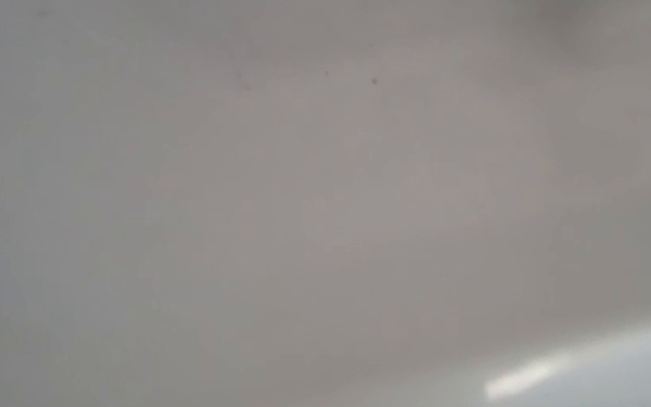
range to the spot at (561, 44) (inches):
3.3
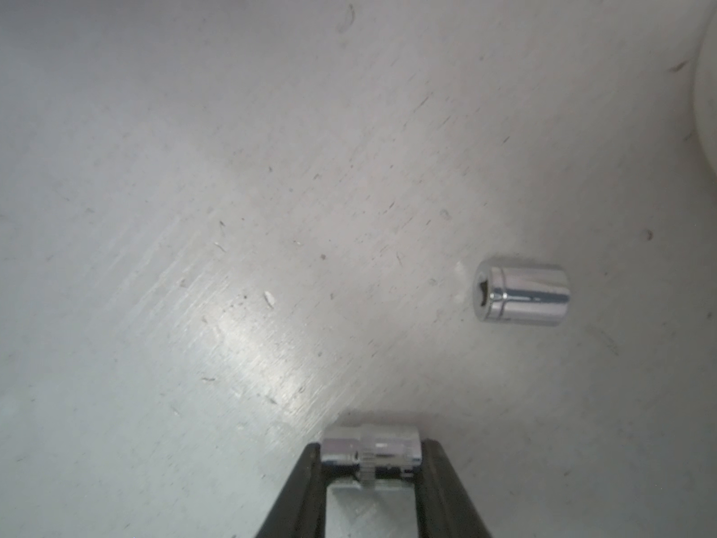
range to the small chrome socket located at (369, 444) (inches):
3.3
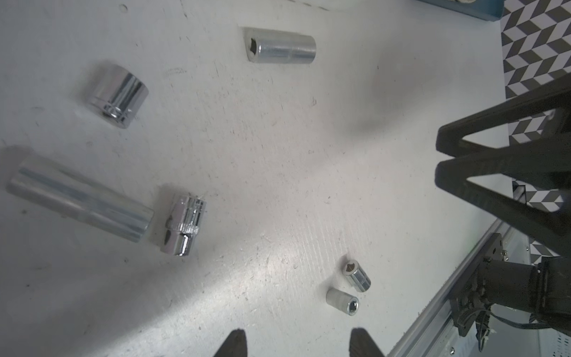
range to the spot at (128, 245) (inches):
4.6
